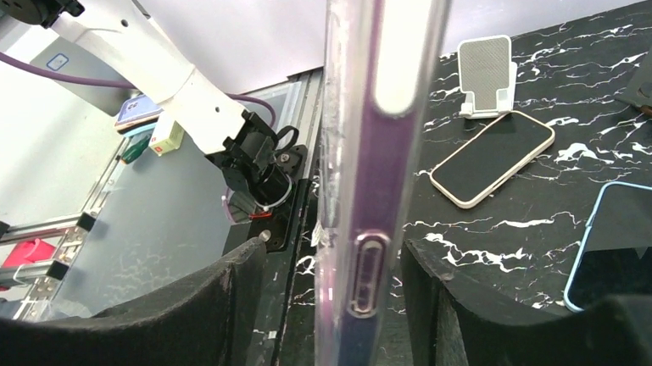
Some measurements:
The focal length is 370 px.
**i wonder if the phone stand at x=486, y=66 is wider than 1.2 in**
yes

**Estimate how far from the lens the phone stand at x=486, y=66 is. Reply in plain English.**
Approximately 18.6 in.

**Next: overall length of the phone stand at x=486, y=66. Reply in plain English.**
Around 4.0 in long.

